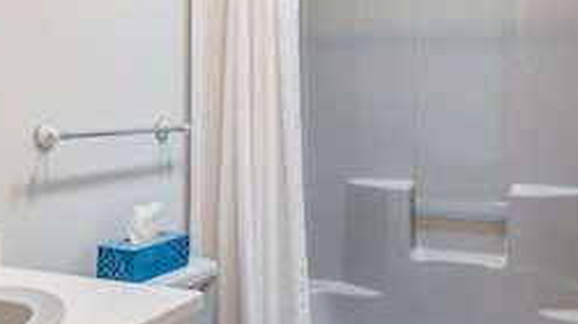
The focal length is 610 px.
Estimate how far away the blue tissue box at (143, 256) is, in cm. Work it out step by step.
Edge pixels: (96, 267), (190, 250)
Real size ~ 24.0 cm
Size in the image = sqrt((190 - 96)**2 + (267 - 250)**2) = 96 px
Distance from the camera = focal length * real size / size in the image = 610 * 24.0 / 96 = 152.5 cm
